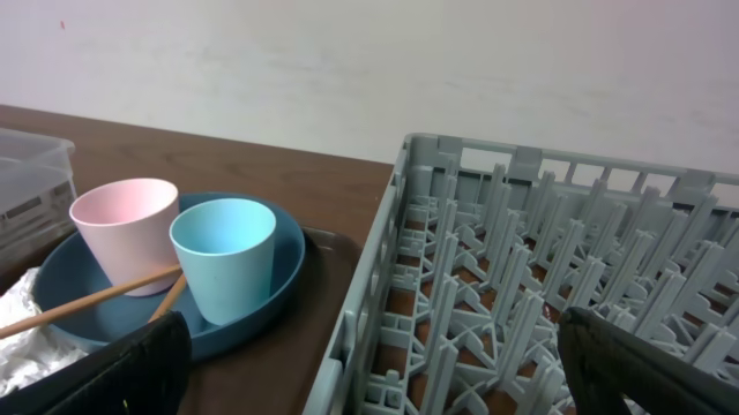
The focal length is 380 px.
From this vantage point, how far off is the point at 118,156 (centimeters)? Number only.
57.8
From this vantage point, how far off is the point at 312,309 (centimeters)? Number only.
33.1
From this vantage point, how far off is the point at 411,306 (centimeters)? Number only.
33.1
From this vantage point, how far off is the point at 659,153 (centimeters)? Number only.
51.4
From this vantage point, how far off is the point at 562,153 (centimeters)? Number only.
43.5
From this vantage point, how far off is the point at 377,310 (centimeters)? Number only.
27.3
